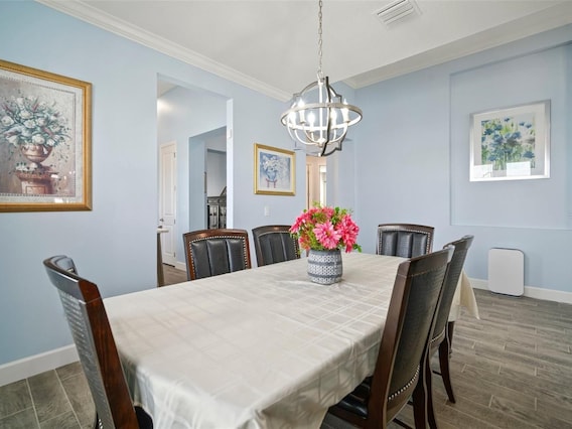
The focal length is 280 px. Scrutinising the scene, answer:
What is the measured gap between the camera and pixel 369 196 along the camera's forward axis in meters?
5.05

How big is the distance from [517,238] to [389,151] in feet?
7.15

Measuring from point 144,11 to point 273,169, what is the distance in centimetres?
208

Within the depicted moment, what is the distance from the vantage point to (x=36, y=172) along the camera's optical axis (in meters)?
1.94

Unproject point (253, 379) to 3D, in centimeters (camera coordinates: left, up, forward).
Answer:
(8, -39, 66)

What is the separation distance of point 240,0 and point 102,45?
1.19 m

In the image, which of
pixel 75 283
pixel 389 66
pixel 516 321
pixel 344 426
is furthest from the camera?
pixel 389 66

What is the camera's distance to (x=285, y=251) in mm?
2350

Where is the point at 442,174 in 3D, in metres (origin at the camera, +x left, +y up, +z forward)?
(-2.36, 0.60, 4.26)

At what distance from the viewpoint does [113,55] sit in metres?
2.32

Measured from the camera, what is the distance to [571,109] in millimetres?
3389

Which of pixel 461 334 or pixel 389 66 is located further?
pixel 389 66

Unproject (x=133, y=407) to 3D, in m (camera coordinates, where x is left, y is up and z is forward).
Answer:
(0.38, -0.48, 0.69)

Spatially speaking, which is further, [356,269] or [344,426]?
[356,269]

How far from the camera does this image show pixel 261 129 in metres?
3.58

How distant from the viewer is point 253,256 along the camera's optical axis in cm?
353

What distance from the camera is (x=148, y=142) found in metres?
2.53

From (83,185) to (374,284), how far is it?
87.8 inches

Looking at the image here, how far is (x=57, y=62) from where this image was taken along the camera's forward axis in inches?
80.0

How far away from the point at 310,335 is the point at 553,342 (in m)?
2.72

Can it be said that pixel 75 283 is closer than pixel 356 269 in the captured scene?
Yes

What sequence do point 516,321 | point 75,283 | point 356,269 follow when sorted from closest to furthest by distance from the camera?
point 75,283 → point 356,269 → point 516,321

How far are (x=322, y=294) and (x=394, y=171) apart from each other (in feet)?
13.0
